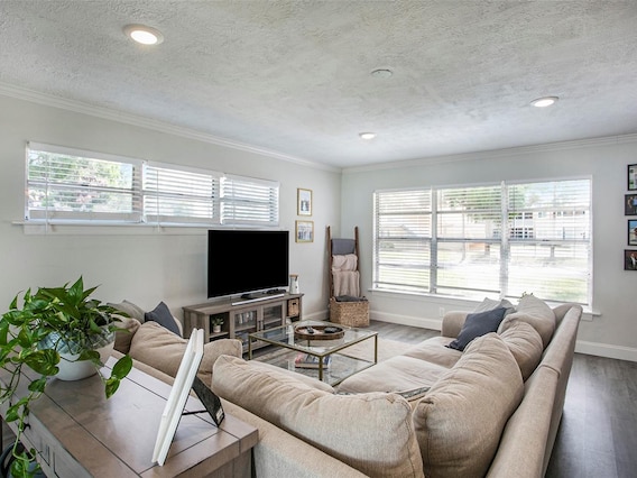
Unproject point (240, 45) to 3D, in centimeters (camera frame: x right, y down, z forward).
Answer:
(-48, -118, 228)

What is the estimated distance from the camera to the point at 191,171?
13.8 ft

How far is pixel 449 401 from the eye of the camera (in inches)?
46.4

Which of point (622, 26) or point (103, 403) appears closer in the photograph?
point (103, 403)

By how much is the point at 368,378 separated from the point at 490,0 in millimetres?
2284

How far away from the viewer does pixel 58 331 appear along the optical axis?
4.34ft

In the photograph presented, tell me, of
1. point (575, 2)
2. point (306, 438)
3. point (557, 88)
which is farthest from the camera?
point (557, 88)

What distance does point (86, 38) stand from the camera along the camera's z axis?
2.20 m

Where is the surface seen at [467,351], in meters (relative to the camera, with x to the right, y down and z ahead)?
(0.68, 0.52, 1.73)

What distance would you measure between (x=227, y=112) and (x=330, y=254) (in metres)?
3.13

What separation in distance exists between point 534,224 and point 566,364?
128 inches

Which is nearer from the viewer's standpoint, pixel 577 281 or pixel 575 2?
pixel 575 2

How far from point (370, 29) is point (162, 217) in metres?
2.84

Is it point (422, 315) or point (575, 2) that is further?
point (422, 315)

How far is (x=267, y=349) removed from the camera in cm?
450

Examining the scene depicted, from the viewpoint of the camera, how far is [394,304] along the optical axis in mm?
6011

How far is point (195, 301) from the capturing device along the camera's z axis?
4276 millimetres

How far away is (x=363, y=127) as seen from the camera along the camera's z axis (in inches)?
157

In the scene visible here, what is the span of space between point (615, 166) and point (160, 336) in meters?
5.06

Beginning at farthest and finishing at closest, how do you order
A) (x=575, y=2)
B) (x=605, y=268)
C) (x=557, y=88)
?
(x=605, y=268)
(x=557, y=88)
(x=575, y=2)

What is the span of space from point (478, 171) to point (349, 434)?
16.3 ft

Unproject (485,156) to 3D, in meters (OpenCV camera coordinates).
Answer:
(2.29, -1.14, 5.20)

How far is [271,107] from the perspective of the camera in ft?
11.1
